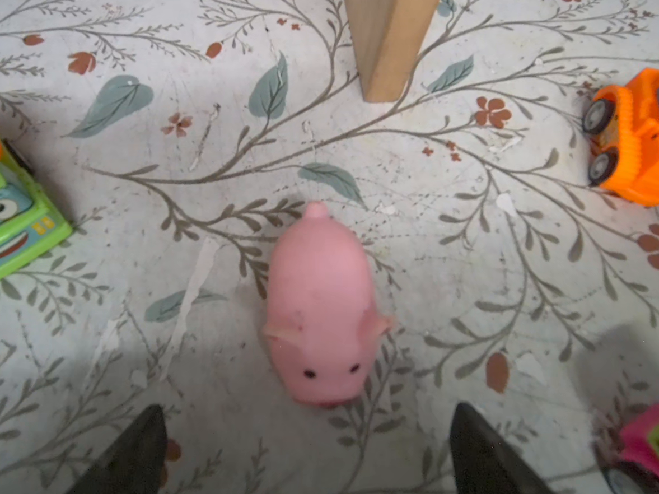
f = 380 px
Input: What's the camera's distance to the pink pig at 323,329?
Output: roughly 3.6in
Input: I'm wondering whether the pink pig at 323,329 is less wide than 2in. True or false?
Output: true
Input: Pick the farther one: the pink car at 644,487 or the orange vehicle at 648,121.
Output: the orange vehicle
